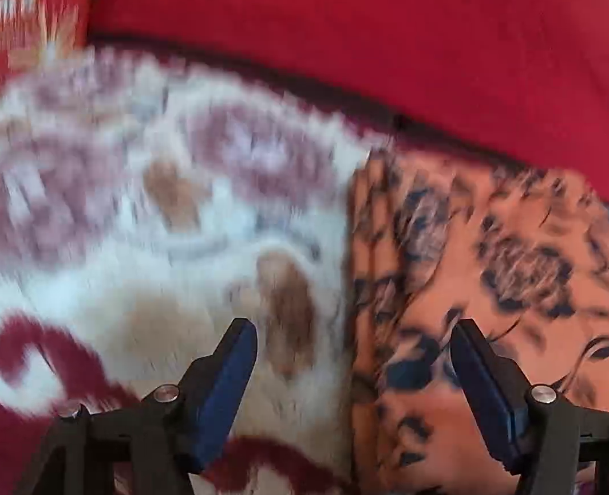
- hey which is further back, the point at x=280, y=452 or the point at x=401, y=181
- The point at x=401, y=181.
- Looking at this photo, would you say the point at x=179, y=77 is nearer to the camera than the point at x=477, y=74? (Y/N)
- Y.
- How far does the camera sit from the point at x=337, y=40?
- 0.39 meters.
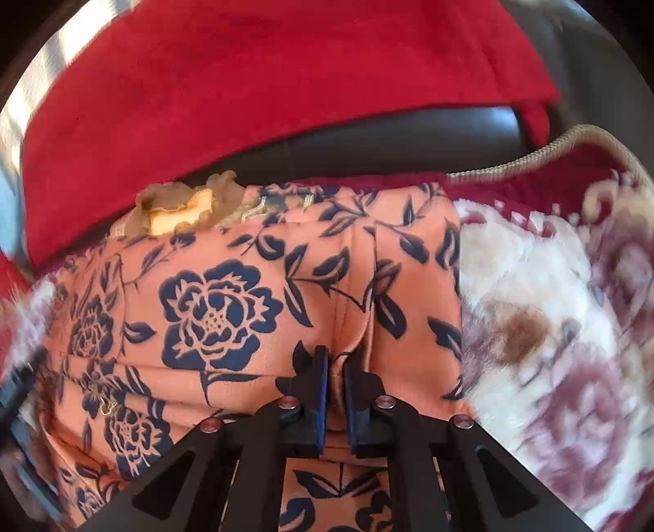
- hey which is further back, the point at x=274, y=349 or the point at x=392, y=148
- The point at x=392, y=148.
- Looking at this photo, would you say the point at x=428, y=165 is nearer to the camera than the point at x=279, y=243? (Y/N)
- N.
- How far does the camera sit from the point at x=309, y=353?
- 0.13 meters.
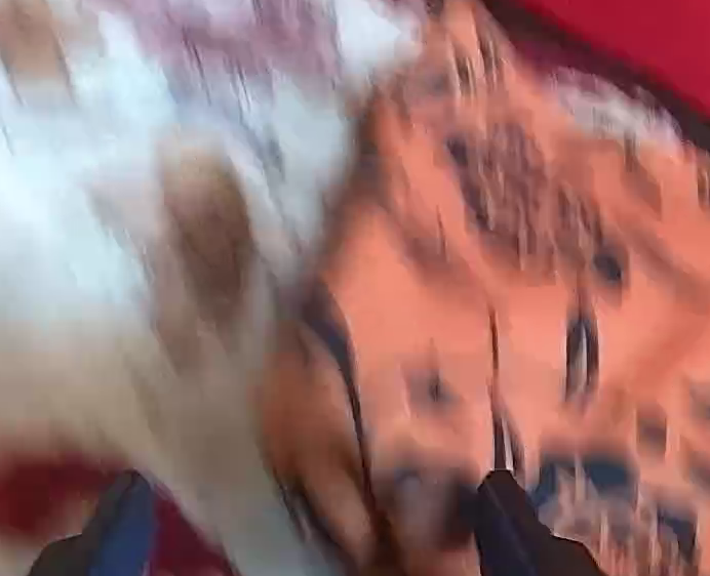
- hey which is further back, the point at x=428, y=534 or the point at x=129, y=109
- The point at x=129, y=109.
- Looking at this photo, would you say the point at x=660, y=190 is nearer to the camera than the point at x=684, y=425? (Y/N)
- N.
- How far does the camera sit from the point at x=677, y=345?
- 0.17 meters.
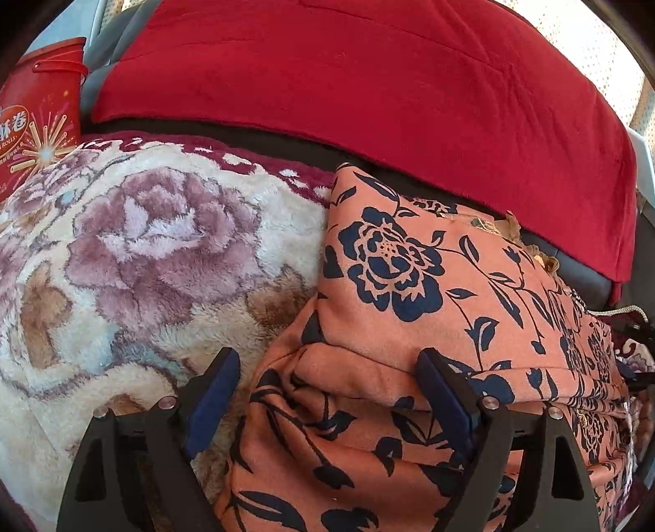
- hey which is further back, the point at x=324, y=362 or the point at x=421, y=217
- The point at x=421, y=217.
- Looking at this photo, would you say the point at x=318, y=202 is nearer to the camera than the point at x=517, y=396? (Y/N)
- N.
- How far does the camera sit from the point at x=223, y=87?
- 0.23 meters.
